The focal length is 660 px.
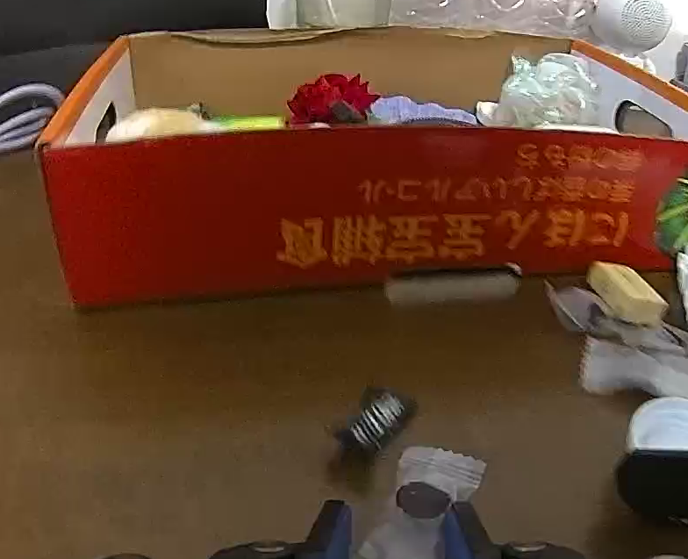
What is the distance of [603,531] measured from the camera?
0.541 ft

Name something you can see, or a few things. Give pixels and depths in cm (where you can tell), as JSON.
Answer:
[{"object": "red cardboard box", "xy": [404, 216], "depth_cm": 25.1}, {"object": "brown counter", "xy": [53, 472], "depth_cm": 18.0}, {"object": "small clear sachet", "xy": [423, 516]}]

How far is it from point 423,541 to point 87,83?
25.2 cm

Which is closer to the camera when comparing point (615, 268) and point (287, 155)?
point (287, 155)

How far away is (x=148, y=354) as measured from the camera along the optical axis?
0.23 meters

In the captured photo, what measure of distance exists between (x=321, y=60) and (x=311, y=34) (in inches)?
0.77

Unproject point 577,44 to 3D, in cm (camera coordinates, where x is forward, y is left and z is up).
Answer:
(44.1, -16.7, 17.7)

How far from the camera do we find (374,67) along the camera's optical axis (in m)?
0.43

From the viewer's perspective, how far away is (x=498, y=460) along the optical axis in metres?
0.19

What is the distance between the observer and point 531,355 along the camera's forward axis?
233mm

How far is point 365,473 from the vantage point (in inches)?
7.26

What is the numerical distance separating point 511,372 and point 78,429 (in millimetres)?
149

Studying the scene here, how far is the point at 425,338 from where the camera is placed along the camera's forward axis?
0.788ft

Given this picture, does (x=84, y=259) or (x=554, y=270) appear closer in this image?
(x=84, y=259)

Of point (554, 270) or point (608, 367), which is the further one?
point (554, 270)

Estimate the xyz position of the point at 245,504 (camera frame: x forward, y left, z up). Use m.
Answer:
(0.174, 0.028, -0.062)

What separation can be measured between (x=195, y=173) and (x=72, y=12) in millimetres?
287

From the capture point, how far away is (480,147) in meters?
0.24
